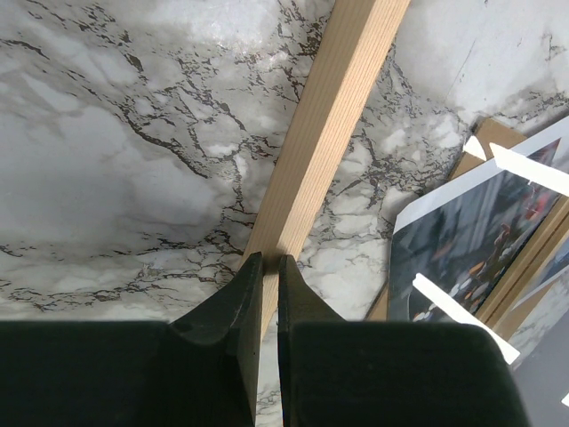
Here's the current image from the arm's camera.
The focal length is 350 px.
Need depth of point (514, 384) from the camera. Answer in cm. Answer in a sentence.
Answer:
The z-distance from the camera to point (514, 384) is 3.0 centimetres.
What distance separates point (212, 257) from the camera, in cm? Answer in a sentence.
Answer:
Relative to the camera, point (212, 257) sits at a depth of 15.6 centimetres.
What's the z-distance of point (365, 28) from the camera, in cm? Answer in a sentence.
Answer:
The camera is separated from point (365, 28) by 11.4 centimetres.
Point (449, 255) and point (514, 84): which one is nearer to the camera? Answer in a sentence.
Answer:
Of point (449, 255) and point (514, 84), the camera is closer to point (514, 84).
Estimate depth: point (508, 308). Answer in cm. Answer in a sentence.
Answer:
Point (508, 308) has a depth from the camera of 38.9 centimetres.
